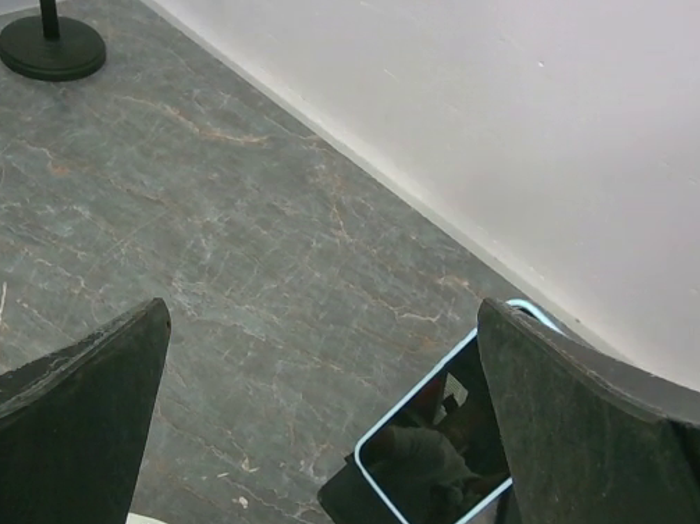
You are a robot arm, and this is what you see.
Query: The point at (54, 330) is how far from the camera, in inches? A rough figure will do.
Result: 16 in
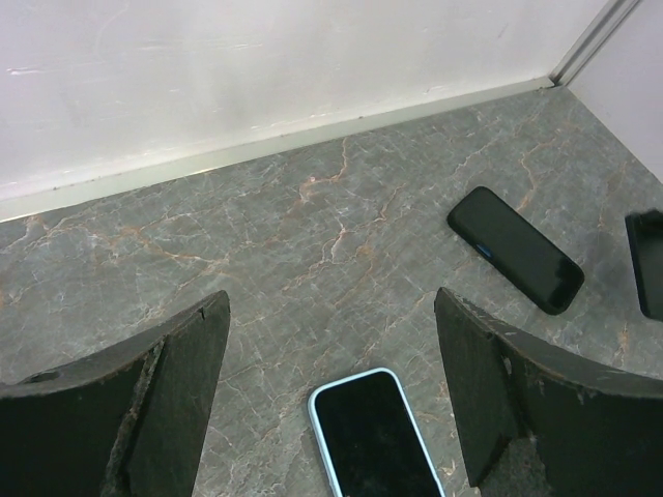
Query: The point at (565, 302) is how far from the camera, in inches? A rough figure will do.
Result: 16 in
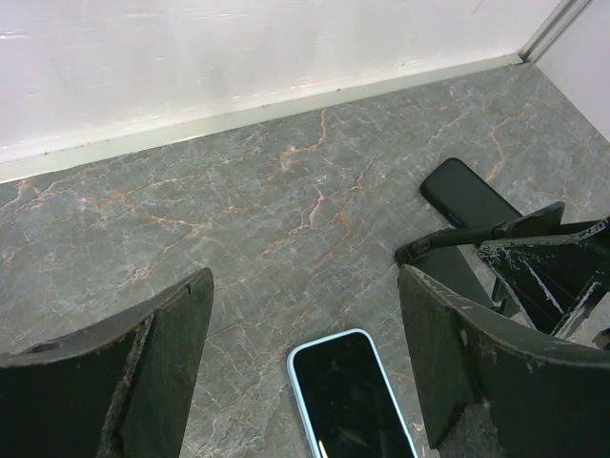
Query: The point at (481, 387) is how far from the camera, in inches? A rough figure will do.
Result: 3 in
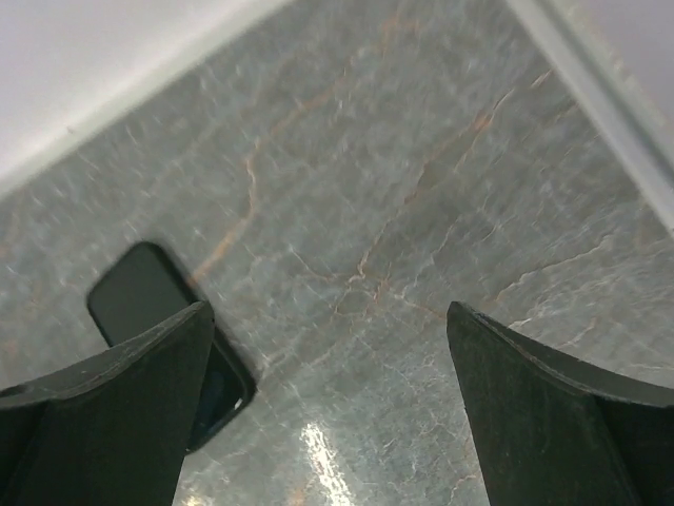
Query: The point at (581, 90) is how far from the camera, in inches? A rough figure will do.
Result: 10 in
